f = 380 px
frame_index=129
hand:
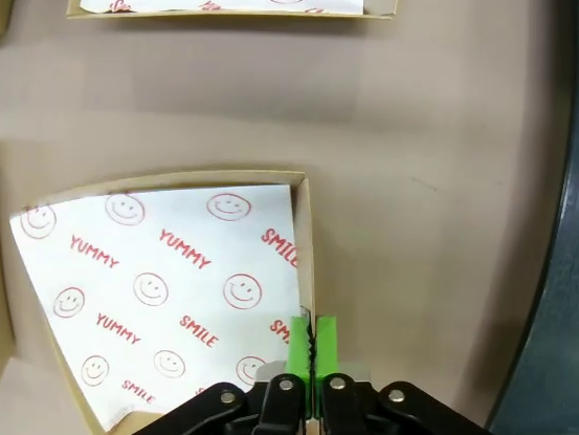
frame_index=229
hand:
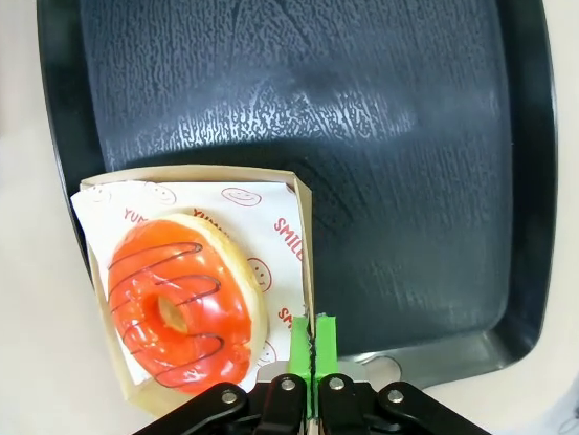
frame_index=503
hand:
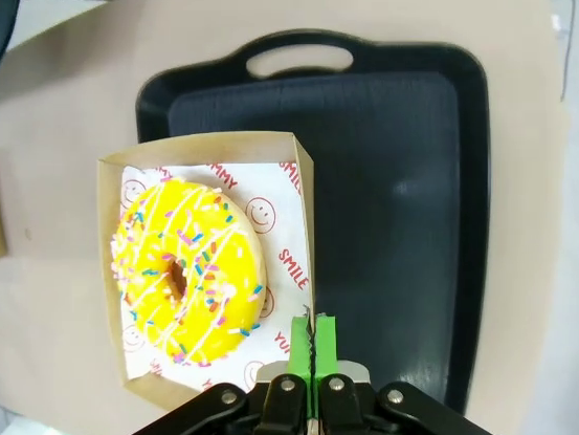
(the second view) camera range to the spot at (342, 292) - 23.2 centimetres
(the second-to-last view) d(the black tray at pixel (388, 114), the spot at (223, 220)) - 10.9 centimetres
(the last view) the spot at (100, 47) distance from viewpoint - 32.9 centimetres
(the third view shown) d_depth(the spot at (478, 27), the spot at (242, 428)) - 16.8 centimetres
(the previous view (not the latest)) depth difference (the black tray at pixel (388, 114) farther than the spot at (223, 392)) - 10.2 centimetres
